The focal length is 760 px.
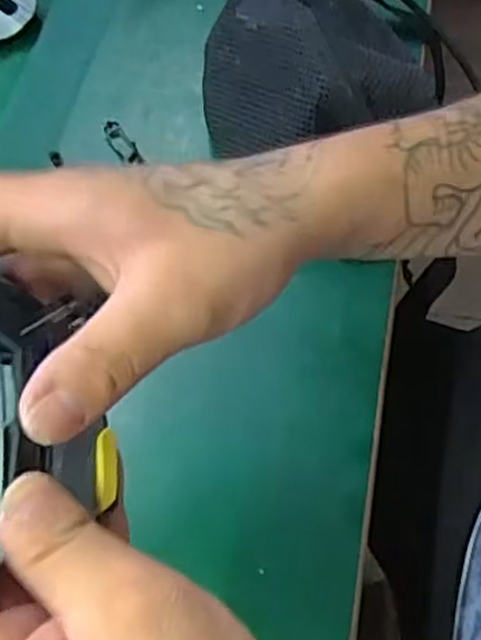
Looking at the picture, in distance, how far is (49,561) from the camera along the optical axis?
0.686 ft

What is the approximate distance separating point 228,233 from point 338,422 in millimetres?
224

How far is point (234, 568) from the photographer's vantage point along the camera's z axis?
408 millimetres

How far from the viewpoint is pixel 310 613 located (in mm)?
400

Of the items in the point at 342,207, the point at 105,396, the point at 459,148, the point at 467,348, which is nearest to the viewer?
the point at 105,396

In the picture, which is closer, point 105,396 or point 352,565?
point 105,396

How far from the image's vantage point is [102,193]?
250mm

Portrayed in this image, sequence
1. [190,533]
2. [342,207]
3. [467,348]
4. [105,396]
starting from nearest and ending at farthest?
[105,396]
[342,207]
[190,533]
[467,348]

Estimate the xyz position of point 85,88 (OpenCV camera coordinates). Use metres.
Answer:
(-0.115, -0.172, 0.569)

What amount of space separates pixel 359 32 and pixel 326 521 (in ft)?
1.007

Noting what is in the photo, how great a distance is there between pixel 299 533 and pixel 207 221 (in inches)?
9.14

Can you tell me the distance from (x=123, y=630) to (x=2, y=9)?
0.532 m

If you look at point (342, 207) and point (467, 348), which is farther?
point (467, 348)

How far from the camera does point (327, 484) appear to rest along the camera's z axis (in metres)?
0.435

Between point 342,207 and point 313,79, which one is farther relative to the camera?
point 313,79

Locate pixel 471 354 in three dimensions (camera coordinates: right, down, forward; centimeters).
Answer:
(17.9, 2.6, 58.7)

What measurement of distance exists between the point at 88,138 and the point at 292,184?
0.317 metres

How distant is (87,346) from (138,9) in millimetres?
459

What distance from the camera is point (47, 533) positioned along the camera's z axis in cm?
21.4

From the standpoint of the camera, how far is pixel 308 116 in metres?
0.467

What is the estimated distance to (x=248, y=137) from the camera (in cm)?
49.9

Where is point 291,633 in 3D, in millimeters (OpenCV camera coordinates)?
(27, 164, 393)

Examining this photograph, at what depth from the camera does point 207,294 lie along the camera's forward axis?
24.2 centimetres
